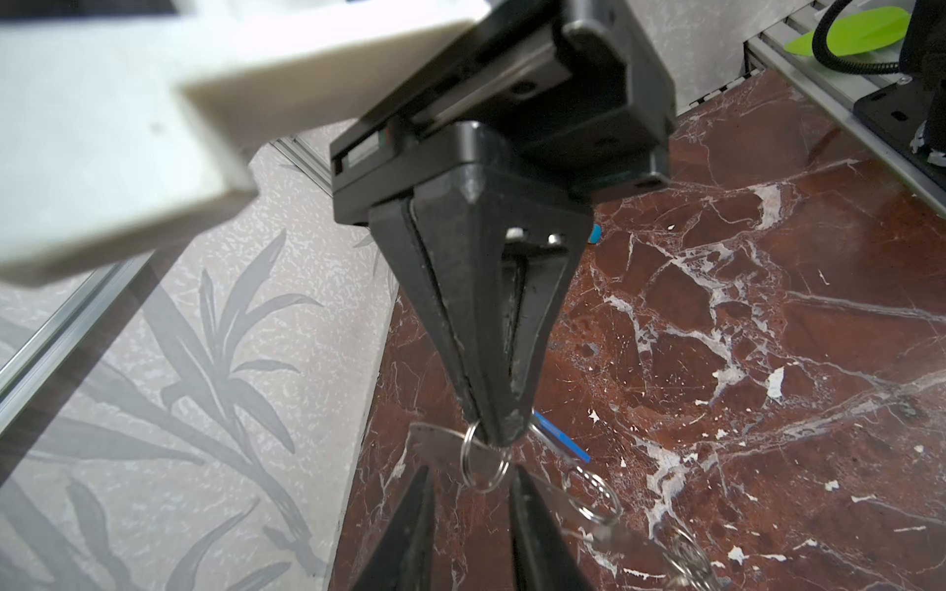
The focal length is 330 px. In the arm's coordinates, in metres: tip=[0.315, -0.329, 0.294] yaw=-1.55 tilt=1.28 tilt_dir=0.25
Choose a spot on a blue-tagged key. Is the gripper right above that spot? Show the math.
Blue-tagged key: pixel (560, 437)
Where the gripper would land: (687, 567)
Gap right in the picture ≈ -0.080 m
Gap up in the picture ≈ 0.111 m
Picture right, in the arm's axes = (cos(yaw), sin(yaw)) = (cos(-1.55), sin(-1.55)) = (0.021, -1.000)
Picture up, in the arm's axes = (-sin(yaw), cos(yaw)) = (1.000, 0.021)
Move = gap right × picture right + gap up × picture up = -0.080 × (0.021, -1.000) + 0.111 × (1.000, 0.021) = (0.109, 0.082) m
Goal = tip + move = (0.315, -0.329) + (0.109, 0.082) = (0.424, -0.247) m
Distance to move = √(0.109² + 0.082²) = 0.136 m
Lined up (within 0.02 m)? 0.136 ≥ 0.02, so no
